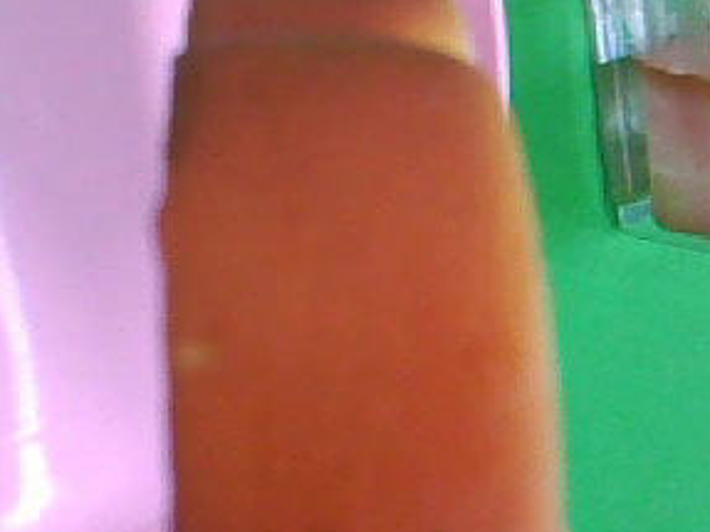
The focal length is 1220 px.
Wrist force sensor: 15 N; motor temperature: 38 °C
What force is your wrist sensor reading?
My wrist force sensor is reading 15 N.
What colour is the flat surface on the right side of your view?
Bright green.
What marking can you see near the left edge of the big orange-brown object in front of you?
There is a small, pale yellowish spot on it.
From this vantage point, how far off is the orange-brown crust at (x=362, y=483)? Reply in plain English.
From the lens, the orange-brown crust at (x=362, y=483) is about 2.3 inches away.
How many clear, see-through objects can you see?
I can see one clear object, at the upper right.
